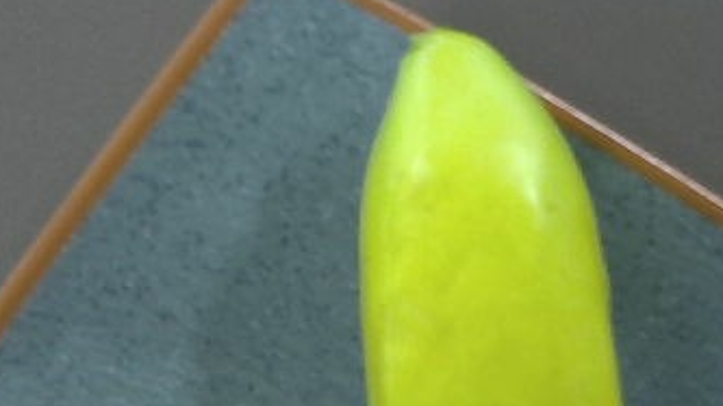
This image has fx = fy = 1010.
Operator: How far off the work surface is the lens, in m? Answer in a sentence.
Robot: It's 0.226 m up.
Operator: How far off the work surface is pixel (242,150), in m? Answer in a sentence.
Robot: It's 0.058 m up.
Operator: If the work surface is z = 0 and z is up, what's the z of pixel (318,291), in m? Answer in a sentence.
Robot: It's 0.048 m up.
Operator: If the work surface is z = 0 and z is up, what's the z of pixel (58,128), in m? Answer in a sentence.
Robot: It's 0.000 m up.
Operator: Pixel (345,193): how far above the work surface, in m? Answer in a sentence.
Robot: Its height is 0.054 m.
